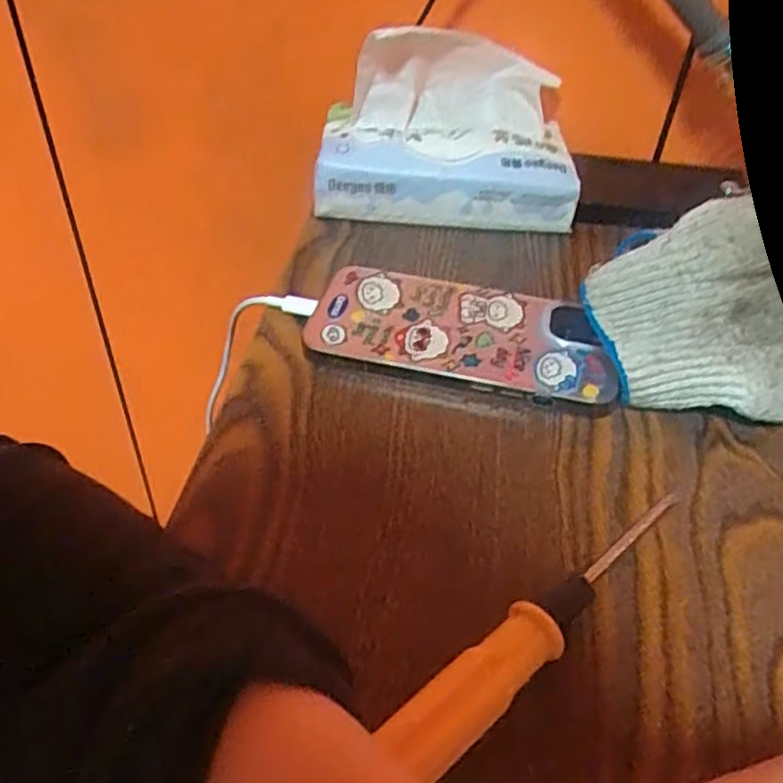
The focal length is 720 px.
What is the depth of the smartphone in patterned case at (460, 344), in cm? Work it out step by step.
Edge pixels: (308, 318), (617, 376)
Real size ≈ 14.8 cm
Apparent size = √((617 - 308)² + (376 - 318)²) = 314 px
Depth = focal length · real size / apparent size = 720 · 14.8 / 314 = 33.9 cm
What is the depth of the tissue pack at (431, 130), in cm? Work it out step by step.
Edge pixels: (313, 178), (580, 180)
Real size ≈ 15.1 cm
Apparent size = √((580 - 313)² + (180 - 178)²) = 267 px
Depth = focal length · real size / apparent size = 720 · 15.1 / 267 = 40.7 cm
